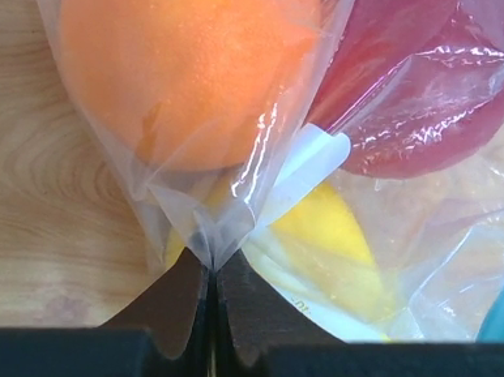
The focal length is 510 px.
Would shifting the gripper slightly leftward, as seen by the camera, bring it nearer to the red fruit at pixel (431, 68)? No.
Which arrow key, left or right, moves a cursor on this image from the orange fruit at pixel (188, 22) toward the yellow fruit at pixel (325, 244)? Right.
From this camera angle, which side of the yellow fruit at pixel (325, 244) should you avoid searching to find the red fruit at pixel (431, 68): left or right? Left.
If the photo were rotated 90 degrees counterclockwise, would the orange fruit at pixel (188, 22) appear below or above the white label at pixel (306, 174)? Below.
Suppose the photo is turned upside down. Does the red fruit at pixel (431, 68) end up nearer the top than the white label at pixel (306, 174)? No.
